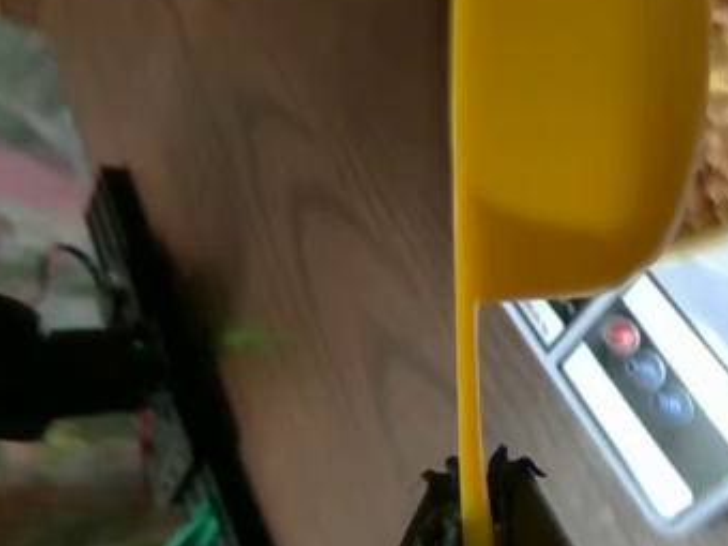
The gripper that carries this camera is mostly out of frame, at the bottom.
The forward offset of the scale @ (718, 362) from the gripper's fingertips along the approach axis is 111 mm.
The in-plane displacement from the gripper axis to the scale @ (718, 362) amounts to 78 mm to the right and 39 mm down.
